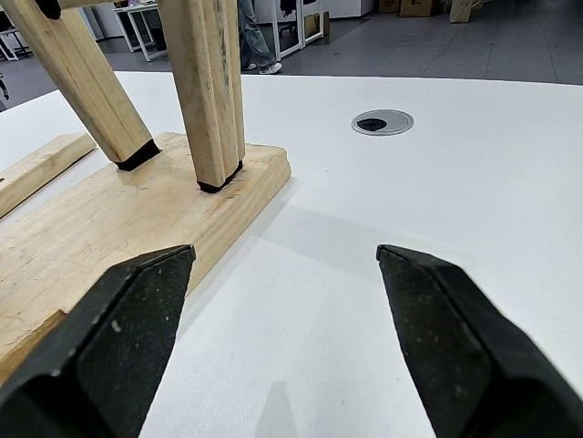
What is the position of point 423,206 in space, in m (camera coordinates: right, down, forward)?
(0.099, -0.022, 0.202)

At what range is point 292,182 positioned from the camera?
242 millimetres

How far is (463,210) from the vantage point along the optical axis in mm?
195

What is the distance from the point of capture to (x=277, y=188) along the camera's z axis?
0.775 ft

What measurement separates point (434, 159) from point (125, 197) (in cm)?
25.6

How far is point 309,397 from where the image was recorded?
13.1cm

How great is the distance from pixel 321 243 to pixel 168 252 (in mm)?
120

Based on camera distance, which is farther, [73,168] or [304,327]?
[73,168]

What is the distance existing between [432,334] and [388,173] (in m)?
0.192

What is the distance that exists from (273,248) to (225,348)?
0.235 ft

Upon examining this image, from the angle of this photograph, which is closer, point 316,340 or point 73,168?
point 316,340

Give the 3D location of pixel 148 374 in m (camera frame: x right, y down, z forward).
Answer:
(-0.035, 0.035, 0.071)

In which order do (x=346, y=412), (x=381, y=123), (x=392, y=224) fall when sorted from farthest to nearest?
(x=381, y=123)
(x=392, y=224)
(x=346, y=412)

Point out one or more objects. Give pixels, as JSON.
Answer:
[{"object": "round cable grommet", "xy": [383, 121]}]

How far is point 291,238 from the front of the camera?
0.198m

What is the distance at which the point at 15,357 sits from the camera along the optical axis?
137 mm

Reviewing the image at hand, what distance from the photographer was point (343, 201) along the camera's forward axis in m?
0.217

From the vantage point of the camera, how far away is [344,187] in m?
0.228
